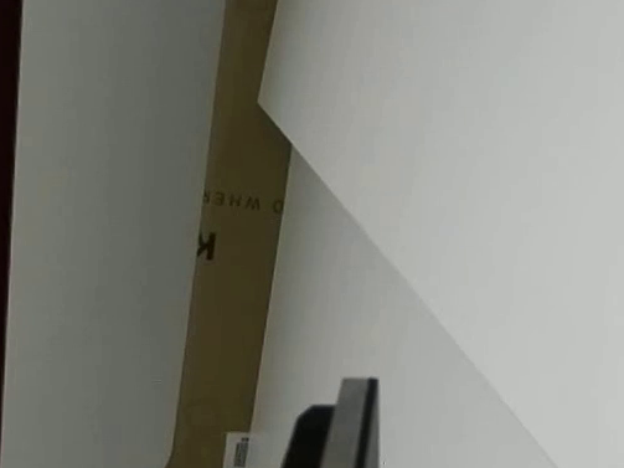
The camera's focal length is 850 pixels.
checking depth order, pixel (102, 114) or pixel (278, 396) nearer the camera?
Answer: pixel (278, 396)
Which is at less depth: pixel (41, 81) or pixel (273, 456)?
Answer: pixel (273, 456)
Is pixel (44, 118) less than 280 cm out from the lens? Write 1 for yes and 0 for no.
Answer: 1
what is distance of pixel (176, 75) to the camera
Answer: 122 cm
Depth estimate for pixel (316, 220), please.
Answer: 78 cm
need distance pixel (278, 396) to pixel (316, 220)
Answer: 20 cm
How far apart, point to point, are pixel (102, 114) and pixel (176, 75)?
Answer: 12 cm
